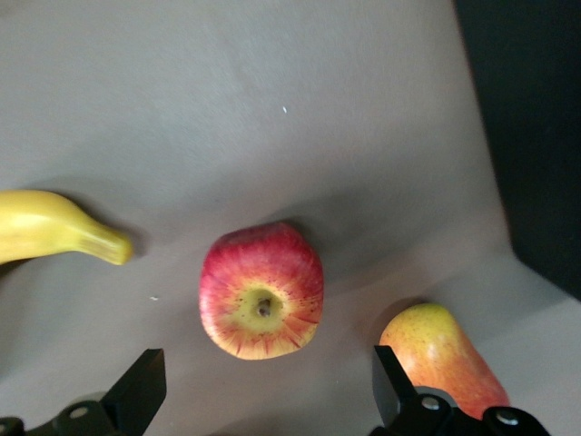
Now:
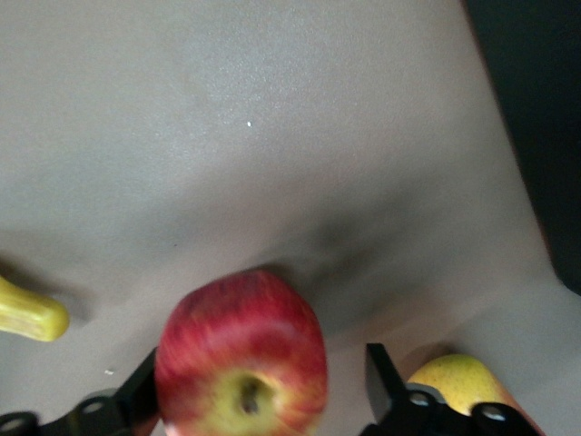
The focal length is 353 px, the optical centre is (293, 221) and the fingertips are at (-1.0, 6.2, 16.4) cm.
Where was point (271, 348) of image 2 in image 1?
[284, 270]
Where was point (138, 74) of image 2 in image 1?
[202, 63]
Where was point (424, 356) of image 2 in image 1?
[404, 306]
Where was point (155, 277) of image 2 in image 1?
[198, 225]
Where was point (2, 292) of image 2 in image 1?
[87, 224]
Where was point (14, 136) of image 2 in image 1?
[98, 103]
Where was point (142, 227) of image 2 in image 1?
[192, 184]
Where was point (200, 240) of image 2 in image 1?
[236, 197]
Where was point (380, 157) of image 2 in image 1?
[384, 145]
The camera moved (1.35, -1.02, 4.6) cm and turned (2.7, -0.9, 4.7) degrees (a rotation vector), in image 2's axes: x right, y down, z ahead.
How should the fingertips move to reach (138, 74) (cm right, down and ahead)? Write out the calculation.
In image 1: (202, 63)
Lens distortion: small
Without the rotation = (202, 63) rotated by (-2.7, 0.9, -4.7) degrees = (198, 91)
Parallax in x = 198 - 138 = 60 px
Pixels from centre = 198 - 293 = -95 px
Depth = (focal length * move right - pixels from centre * move ahead) / parallax = (353 * 1.35 - (-95) * 4.6) / 60 = (476.55 - (-437)) / 60 = 913.55 / 60 = 15.2 cm
Right of the camera = (x - centre x) * depth / focal length = (138 - 293) * 15.2 / 353 = -6.7 cm
Down from the camera = (y - centre y) * depth / focal length = (74 - 221) * 15.2 / 353 = -6.3 cm
From the fingertips = (right, down, depth) - fingertips = (-6.7, -6.3, 15.2) - (-1.0, 6.2, 16.4) = (-5.7, -12.5, -1.2) cm
Between the fingers? no
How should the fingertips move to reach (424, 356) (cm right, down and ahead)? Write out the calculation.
In image 1: (404, 306)
Lens distortion: small
Without the rotation = (404, 306) rotated by (-2.7, 0.9, -4.7) degrees = (419, 314)
Parallax in y = 314 - 356 = -42 px
Pixels from centre = 314 - 221 = 93 px
Depth = (focal length * move down - pixels from centre * move ahead) / parallax = (353 * (-1.02) - 93 * 4.6) / (-42) = (-360.06 - 427.8) / (-42) = -787.86 / (-42) = 18.8 cm
Right of the camera = (x - centre x) * depth / focal length = (424 - 293) * 18.8 / 353 = 7.0 cm
Down from the camera = (y - centre y) * depth / focal length = (356 - 221) * 18.8 / 353 = 7.2 cm
From the fingertips = (right, down, depth) - fingertips = (7.0, 7.2, 18.8) - (-1.0, 6.2, 16.4) = (8.0, 1.0, 2.4) cm
Between the fingers? no
